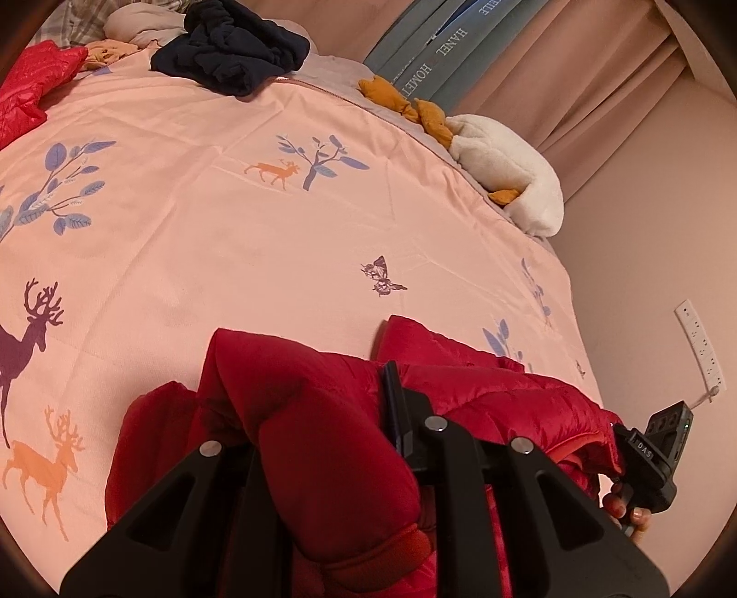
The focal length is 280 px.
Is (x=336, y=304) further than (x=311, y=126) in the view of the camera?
No

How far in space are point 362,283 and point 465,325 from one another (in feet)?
0.509

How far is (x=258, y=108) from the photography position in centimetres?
40.6

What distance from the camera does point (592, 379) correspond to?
22.72 inches

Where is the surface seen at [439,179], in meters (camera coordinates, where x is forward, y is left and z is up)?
(0.576, -0.165, 0.266)

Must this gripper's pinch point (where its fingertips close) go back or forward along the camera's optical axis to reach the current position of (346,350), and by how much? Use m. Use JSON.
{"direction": "forward", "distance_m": 0.099}

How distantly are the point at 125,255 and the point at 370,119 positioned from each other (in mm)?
516

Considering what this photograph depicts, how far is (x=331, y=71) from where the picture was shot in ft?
2.250

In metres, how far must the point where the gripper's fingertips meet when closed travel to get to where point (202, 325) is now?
0.116

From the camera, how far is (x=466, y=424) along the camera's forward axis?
0.096 metres

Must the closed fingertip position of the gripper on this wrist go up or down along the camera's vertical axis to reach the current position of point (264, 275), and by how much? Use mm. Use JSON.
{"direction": "up", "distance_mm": 54}

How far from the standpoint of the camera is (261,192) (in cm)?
27.8

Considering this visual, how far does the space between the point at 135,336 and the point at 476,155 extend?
83.6 cm

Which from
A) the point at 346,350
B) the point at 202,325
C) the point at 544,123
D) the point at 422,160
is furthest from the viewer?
the point at 544,123

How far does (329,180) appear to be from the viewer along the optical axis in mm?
374

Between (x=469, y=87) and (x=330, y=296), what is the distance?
128.3 centimetres

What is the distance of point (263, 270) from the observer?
22.5 cm

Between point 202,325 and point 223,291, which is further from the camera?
point 223,291

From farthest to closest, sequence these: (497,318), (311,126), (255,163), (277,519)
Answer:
1. (311,126)
2. (497,318)
3. (255,163)
4. (277,519)

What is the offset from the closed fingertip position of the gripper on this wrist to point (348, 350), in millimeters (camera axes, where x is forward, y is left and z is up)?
(99, 14, -7)

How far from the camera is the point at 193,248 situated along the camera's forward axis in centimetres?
19.4

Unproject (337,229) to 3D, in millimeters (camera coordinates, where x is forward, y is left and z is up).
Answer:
(316, 31, 79)

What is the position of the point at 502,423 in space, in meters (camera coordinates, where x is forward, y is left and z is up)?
(0.098, -0.056, -0.051)

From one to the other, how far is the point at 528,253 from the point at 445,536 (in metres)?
0.835

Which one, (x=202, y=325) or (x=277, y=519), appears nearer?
(x=277, y=519)

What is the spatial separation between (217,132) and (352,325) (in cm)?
31.8

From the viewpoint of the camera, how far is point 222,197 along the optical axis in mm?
242
